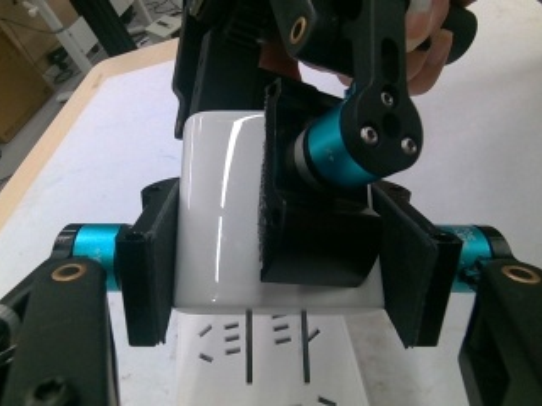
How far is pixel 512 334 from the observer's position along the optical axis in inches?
2.38

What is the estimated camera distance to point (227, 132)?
0.10 meters

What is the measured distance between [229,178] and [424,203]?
0.18 meters

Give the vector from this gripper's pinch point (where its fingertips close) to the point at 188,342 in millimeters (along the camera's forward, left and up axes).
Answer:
(73, 42, -65)

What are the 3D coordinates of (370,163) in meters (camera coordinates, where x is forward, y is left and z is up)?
(0.082, -0.021, 0.009)

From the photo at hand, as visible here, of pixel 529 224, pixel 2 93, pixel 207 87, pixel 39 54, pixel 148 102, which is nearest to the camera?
pixel 207 87

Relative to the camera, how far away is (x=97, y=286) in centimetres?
6.3

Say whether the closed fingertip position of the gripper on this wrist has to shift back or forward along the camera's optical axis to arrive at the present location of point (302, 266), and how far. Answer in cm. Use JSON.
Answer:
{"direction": "back", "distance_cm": 3.2}

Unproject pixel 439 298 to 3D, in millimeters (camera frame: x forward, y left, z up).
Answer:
(77, -34, -19)

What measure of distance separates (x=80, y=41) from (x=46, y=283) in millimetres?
2958

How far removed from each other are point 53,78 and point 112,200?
292.0 cm

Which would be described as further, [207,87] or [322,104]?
[207,87]

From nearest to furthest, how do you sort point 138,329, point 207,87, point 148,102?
point 138,329, point 207,87, point 148,102

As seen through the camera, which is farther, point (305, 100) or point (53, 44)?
point (53, 44)

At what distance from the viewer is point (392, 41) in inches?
3.64

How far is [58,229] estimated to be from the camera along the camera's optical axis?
325mm

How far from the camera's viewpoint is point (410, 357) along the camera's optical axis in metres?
0.18

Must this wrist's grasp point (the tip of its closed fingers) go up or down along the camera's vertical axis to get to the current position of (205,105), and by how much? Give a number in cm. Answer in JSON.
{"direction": "up", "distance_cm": 4.7}

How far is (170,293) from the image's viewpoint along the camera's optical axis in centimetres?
8.5

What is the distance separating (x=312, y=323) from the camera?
6.94 inches

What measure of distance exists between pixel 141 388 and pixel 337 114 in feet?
0.67

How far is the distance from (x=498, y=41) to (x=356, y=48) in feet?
0.95

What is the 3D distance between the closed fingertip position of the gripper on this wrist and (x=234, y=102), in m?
0.06

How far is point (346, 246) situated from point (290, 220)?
0.01 m

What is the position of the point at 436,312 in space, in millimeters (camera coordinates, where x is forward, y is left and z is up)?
(78, -34, -22)

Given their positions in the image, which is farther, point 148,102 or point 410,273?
point 148,102

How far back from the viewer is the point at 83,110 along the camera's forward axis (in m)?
0.47
